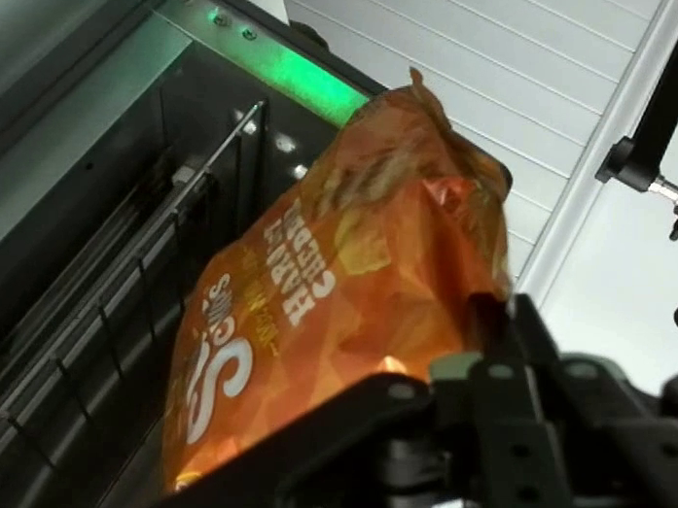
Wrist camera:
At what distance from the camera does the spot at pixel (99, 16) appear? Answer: 0.280 m.
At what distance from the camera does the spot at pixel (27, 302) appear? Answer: 0.335 m.
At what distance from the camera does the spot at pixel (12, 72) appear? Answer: 0.251 m.
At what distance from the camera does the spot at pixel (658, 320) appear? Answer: 1.389 m.
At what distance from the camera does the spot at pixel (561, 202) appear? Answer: 1.400 m.
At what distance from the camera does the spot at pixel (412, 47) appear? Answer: 1.583 m.
